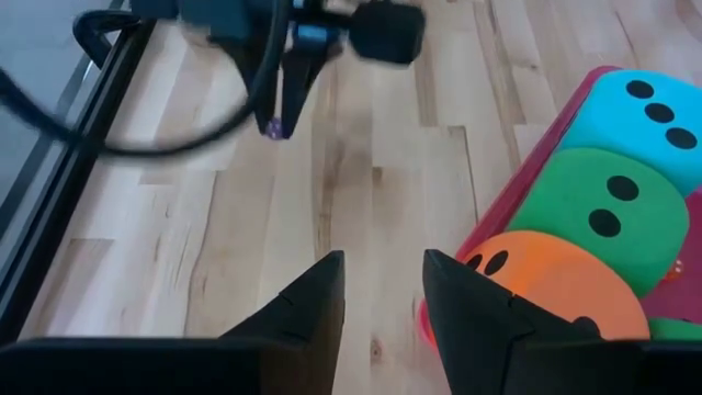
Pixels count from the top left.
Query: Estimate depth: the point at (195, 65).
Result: 39.8 cm
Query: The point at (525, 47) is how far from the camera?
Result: 37.5 cm
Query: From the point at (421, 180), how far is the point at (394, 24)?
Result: 14.2 cm
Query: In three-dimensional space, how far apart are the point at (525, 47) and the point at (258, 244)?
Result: 33.9 cm
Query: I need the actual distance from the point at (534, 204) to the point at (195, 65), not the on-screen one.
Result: 37.6 cm
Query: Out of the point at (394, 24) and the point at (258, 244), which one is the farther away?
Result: the point at (258, 244)
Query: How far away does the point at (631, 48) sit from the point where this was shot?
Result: 36.4 cm
